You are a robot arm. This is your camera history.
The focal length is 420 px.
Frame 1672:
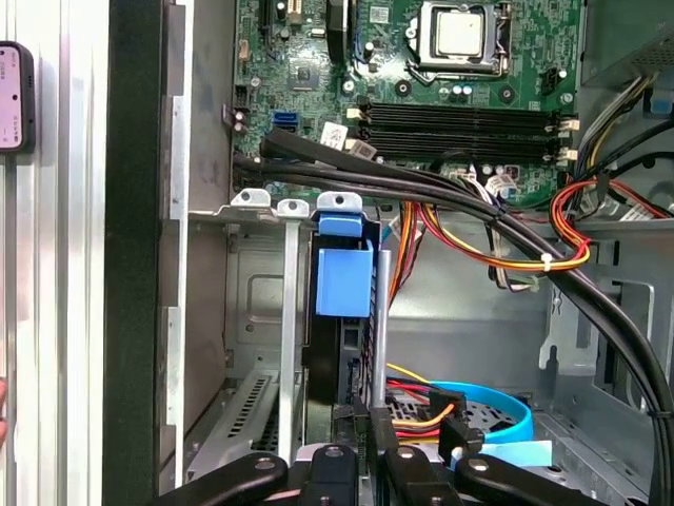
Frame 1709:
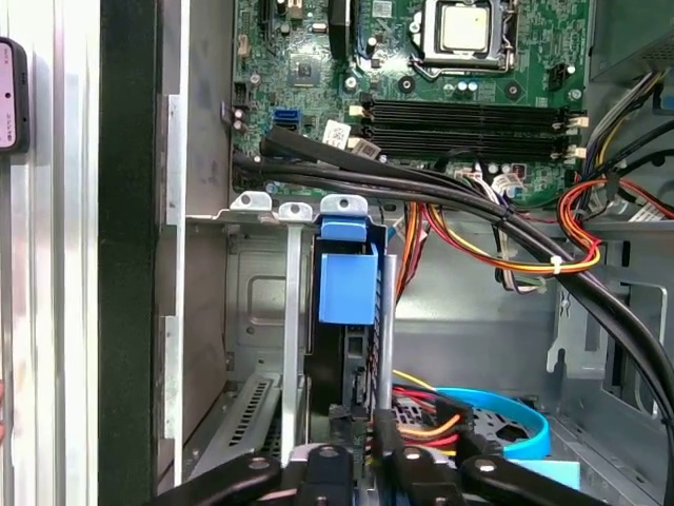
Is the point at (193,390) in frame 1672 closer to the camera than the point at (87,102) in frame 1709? yes
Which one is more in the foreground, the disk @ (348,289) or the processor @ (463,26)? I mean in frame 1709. the disk
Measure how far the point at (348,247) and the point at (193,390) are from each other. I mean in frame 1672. 13cm
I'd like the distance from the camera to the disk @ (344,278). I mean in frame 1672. 16cm
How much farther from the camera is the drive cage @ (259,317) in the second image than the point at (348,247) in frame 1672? 15cm
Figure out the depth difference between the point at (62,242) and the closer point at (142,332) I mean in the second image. 17cm
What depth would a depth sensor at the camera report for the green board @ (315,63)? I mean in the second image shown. 29cm
